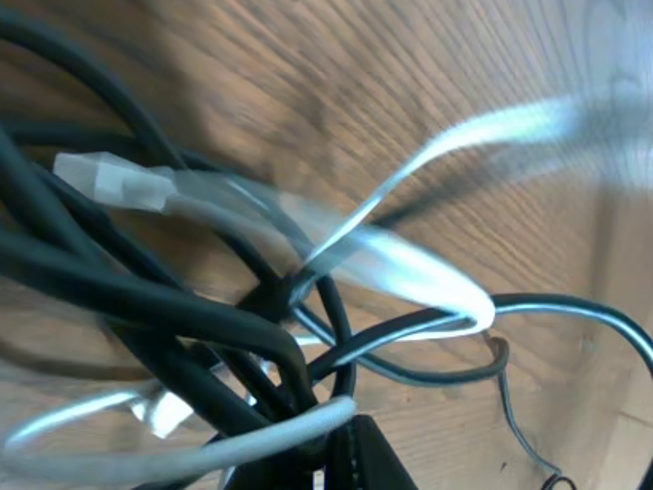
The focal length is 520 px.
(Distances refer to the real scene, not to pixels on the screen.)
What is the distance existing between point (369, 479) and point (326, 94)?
0.374ft

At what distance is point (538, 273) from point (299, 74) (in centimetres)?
27.2

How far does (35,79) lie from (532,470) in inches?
20.32

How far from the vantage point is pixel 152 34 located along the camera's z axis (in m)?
0.11

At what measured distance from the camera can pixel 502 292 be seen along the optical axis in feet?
1.01

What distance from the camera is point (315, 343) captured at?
168mm

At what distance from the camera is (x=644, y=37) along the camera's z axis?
1.492 ft

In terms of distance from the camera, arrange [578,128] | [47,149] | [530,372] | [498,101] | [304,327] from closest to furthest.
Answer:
[47,149] < [304,327] < [498,101] < [578,128] < [530,372]

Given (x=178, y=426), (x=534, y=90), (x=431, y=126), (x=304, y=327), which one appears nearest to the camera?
(x=178, y=426)

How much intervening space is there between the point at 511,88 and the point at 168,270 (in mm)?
203

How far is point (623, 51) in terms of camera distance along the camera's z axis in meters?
0.41

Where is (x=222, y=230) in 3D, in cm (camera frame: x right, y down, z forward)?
(-2.7, -0.4, 13.2)

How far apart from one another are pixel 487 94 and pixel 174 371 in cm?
20.5

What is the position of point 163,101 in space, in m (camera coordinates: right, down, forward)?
(-0.035, -0.031, 0.113)

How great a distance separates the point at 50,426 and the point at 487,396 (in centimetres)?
28.2

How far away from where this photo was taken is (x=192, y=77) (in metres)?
0.12

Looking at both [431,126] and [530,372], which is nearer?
[431,126]

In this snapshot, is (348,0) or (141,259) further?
(348,0)

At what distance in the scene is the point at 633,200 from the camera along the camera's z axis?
22.67 inches

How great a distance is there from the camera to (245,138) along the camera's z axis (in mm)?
132

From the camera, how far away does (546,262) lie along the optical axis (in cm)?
37.0

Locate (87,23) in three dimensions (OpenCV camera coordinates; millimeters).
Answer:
(-45, -42, 97)

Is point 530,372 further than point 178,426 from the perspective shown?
Yes
